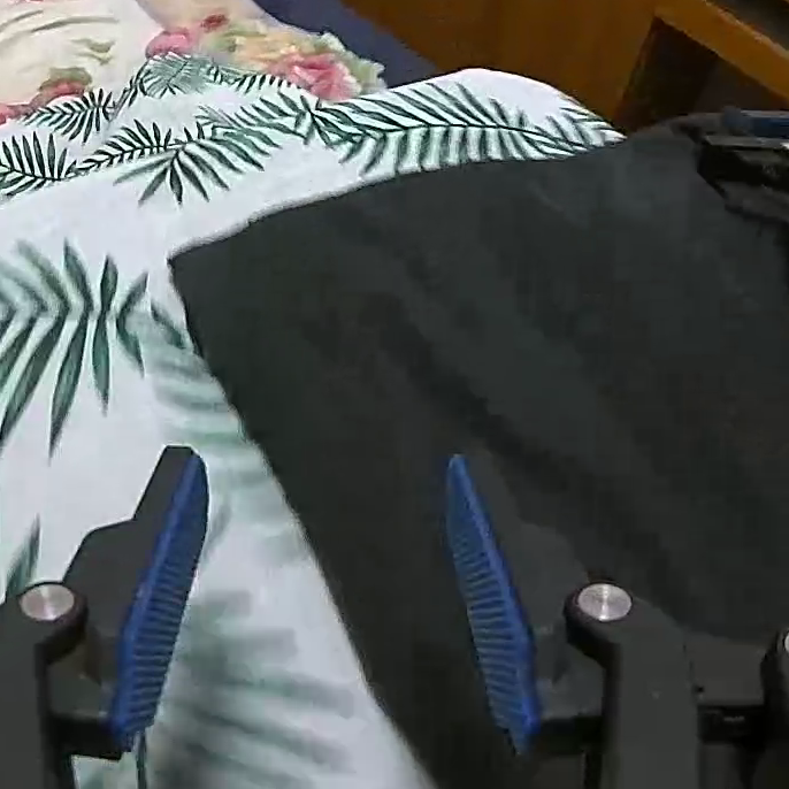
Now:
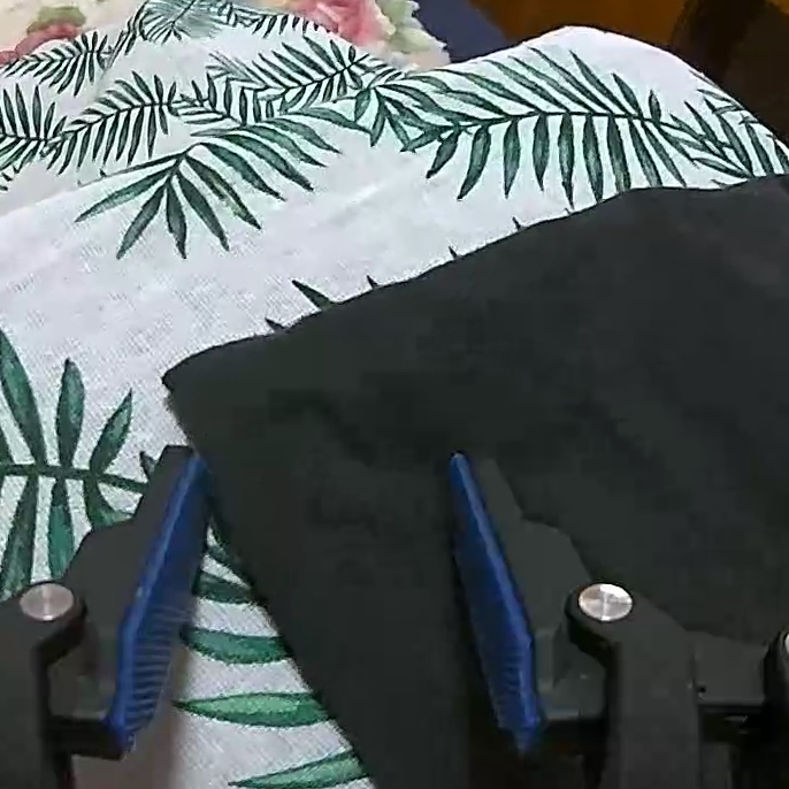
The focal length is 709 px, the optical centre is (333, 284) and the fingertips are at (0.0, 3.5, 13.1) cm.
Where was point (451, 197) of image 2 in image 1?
[355, 173]
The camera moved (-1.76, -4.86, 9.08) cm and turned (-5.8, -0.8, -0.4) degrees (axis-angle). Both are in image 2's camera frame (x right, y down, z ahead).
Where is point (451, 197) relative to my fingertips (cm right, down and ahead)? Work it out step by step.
In image 1: (355, 173)
Lens distortion: small
Without the rotation = (355, 173) rotated by (5.8, 0.8, 0.4) degrees = (367, 98)
Shift in y = 98 - 197 = -99 px
Pixels from centre = 98 - 284 = -186 px
Depth = (focal length * move down - pixels from centre * move ahead) / shift = (709 * (-4.86) - (-186) * 9.08) / (-99) = (-3445.74 - (-1688.88)) / (-99) = -1756.86 / (-99) = 17.7 cm
Right of the camera = (x - centre x) * depth / focal length = (451 - 333) * 17.7 / 709 = 2.9 cm
Down from the camera = (y - centre y) * depth / focal length = (197 - 284) * 17.7 / 709 = -2.2 cm
Offset = (right, down, depth) - fingertips = (2.9, -2.2, 17.7) - (0.0, 3.5, 13.1) = (2.9, -5.7, 4.6) cm
Is that point where the fingertips would close? no
